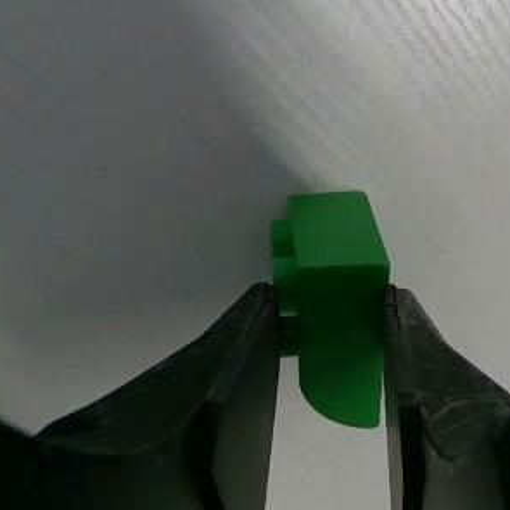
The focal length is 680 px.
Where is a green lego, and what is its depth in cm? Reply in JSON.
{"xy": [329, 249], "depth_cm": 14.0}
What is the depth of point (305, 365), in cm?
14.8
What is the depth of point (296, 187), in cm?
16.2
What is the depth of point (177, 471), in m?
0.064
